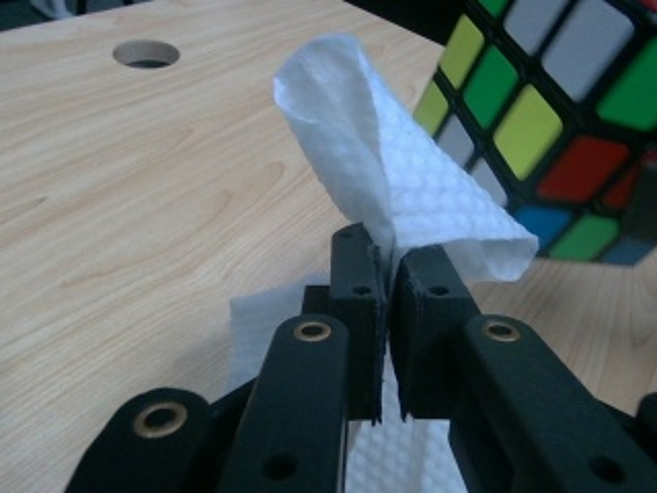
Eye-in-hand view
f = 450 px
Need depth of the spot at pixel (x=35, y=142) from the camera. A rough figure will do. Tell me briefly.
Answer: It's about 27 centimeters away.
how far away is the wipe @ (x=397, y=185) from the camera in this shot
A rough figure will do. Tell me briefly.
Answer: Depth: 10 centimeters.
What's the camera depth reading for the cube @ (x=584, y=114)? A rough figure will do. Tell me briefly.
Answer: Estimated at 8 centimeters.
Please report the distance between the lens and the spot at pixel (x=263, y=81). A rough figure will do. Tell me briefly.
Answer: The spot at pixel (x=263, y=81) sits about 35 centimeters away.
Estimate depth: the spot at pixel (x=230, y=97). A rough figure will do. Tell me briefly.
Answer: Estimated at 33 centimeters.
What's the camera's distance to the spot at pixel (x=395, y=124)? A rough figure will do. Tell me briefly.
Answer: Somewhere near 10 centimeters.
The spot at pixel (x=391, y=128) is how far from the camera? A rough figure will do. Tell me briefly.
Answer: Roughly 10 centimeters from the viewpoint.
distance from camera to the spot at pixel (x=448, y=272)? A rough figure will do. Tell me briefly.
Answer: 8 centimeters from the camera.
